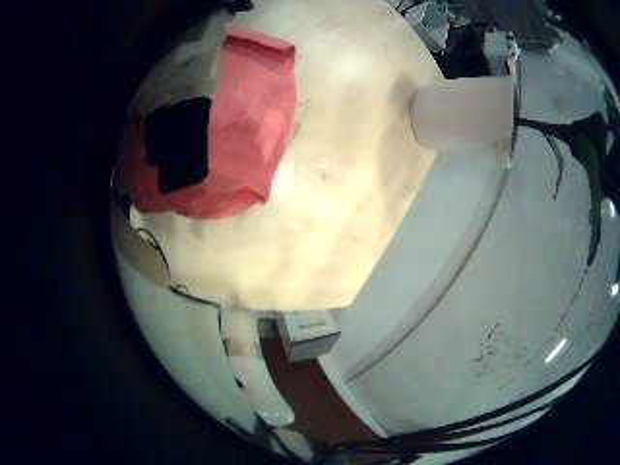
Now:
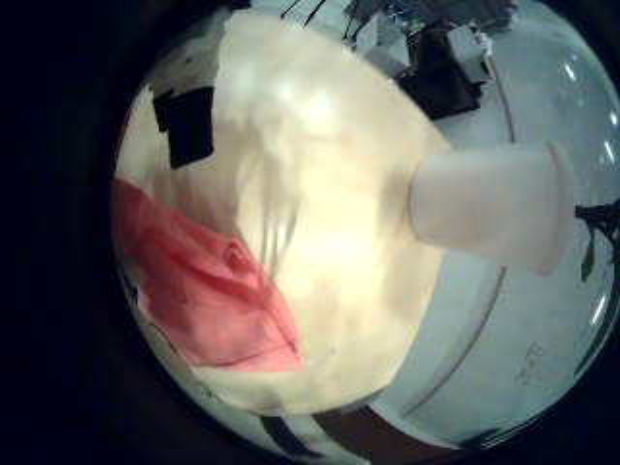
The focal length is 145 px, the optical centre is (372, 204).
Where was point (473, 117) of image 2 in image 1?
hidden
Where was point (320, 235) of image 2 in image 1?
[357, 77]
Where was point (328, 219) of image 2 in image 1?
[364, 73]
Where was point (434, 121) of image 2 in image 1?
hidden
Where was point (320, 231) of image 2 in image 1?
[358, 75]
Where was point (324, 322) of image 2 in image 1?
[332, 137]
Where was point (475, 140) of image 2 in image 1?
hidden
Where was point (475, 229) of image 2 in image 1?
[449, 108]
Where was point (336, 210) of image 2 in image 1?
[369, 71]
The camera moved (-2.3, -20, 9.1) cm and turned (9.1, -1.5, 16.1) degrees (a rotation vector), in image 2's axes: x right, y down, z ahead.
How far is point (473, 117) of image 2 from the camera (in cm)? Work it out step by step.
In image 1: hidden, so can't triangulate
Depth: about 73.5 cm
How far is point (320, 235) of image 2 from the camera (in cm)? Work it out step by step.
In image 1: (357, 77)
Lens distortion: too large to triangulate
Depth: about 13.9 cm
